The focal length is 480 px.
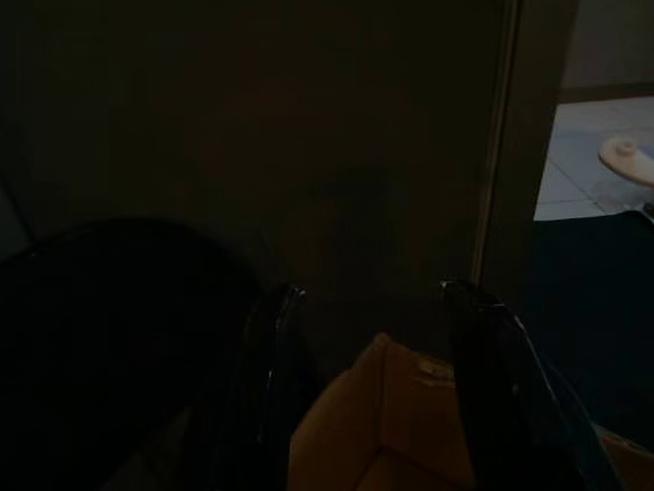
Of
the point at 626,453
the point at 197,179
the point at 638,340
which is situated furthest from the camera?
the point at 638,340

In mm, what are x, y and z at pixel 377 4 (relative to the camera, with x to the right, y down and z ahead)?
(39, -187, 364)

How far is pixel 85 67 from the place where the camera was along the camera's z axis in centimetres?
38.3

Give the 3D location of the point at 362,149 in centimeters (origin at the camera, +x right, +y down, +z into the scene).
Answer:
(3.3, -8.8, 43.8)

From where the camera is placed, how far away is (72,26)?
0.365 m

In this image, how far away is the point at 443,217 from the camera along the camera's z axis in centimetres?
48.8

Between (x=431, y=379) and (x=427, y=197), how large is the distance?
0.569 ft

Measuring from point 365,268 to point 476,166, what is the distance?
0.519 ft

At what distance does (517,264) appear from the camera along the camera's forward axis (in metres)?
0.529

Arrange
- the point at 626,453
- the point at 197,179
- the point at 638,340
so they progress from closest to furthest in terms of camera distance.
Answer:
the point at 626,453 < the point at 197,179 < the point at 638,340

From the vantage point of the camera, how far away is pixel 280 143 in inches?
16.92

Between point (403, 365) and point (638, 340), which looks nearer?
point (403, 365)

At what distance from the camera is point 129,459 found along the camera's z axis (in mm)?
381

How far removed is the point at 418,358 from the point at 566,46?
0.971 ft

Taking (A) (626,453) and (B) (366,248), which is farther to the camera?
(B) (366,248)

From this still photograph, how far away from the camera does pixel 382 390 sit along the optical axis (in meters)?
0.472

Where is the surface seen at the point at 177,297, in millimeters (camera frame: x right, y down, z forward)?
(-128, 45, 416)

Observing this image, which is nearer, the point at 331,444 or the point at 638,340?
the point at 331,444

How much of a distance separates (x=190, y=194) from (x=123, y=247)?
0.087 metres

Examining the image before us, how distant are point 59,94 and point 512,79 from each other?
38.2cm

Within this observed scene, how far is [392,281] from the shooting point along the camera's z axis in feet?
1.759

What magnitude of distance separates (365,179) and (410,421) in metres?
0.244

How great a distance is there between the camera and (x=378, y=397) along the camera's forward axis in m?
0.478
